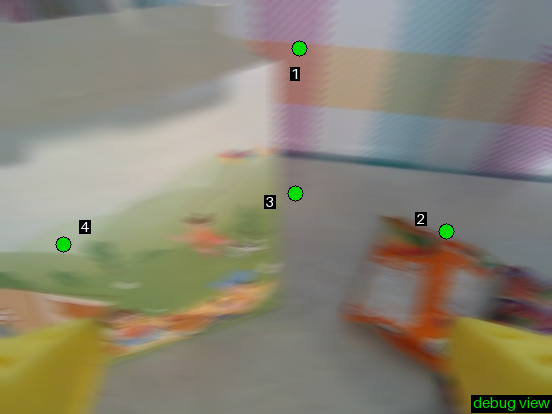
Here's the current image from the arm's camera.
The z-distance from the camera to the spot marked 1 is 440mm.
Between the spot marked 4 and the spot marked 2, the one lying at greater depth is the spot marked 2.
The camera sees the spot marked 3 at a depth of 485mm.
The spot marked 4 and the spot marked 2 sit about 431mm from each other.
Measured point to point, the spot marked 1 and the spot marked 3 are 194mm apart.
